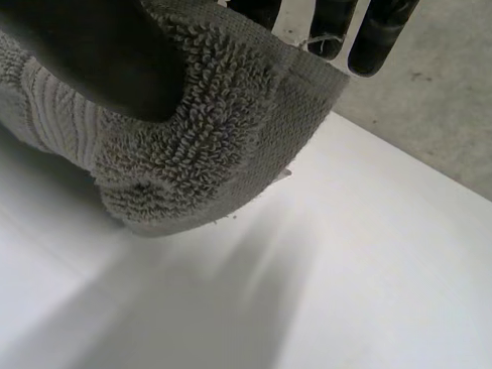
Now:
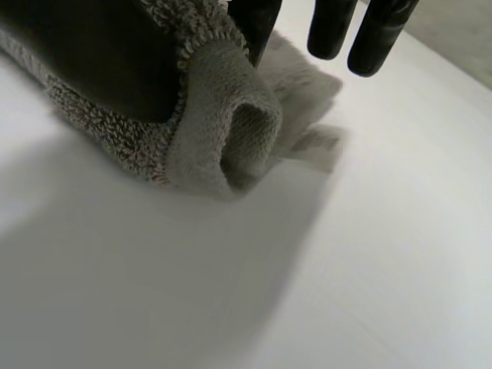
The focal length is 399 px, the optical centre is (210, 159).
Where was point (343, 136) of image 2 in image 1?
[307, 239]
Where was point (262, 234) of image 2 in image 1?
[246, 355]
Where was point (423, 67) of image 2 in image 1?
[370, 154]
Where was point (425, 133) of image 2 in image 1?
[380, 222]
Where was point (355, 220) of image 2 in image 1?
[328, 323]
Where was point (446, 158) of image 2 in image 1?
[401, 244]
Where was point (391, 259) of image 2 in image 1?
[366, 358]
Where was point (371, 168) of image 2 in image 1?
[336, 267]
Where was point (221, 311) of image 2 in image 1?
out of view
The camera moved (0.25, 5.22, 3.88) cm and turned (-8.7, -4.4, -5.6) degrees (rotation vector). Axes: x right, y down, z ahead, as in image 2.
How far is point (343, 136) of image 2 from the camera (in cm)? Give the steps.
In image 1: (307, 239)
Lens distortion: small
Without the rotation = (307, 239) rotated by (8.7, 4.4, 5.6) degrees = (332, 189)
Disparity in y = 189 − 136 = 53 px
Pixels from centre = 189 − 159 = 30 px
Depth = (focal length × move down − pixels from centre × move ahead) ÷ disparity = (399 × 5.22 − 30 × 3.88) ÷ 53 = (2082.78 − 116.4) ÷ 53 = 1966.38 ÷ 53 = 37.1 cm
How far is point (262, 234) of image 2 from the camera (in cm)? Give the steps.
In image 1: (246, 355)
Lens distortion: small
Without the rotation = (246, 355) rotated by (8.7, 4.4, 5.6) degrees = (259, 290)
Disparity in y = 290 − 234 = 56 px
Pixels from centre = 290 − 159 = 131 px
Depth = (focal length × move down − pixels from centre × move ahead) ÷ disparity = (399 × 5.22 − 131 × 3.88) ÷ 56 = (2082.78 − 508.28) ÷ 56 = 1574.5 ÷ 56 = 28.1 cm
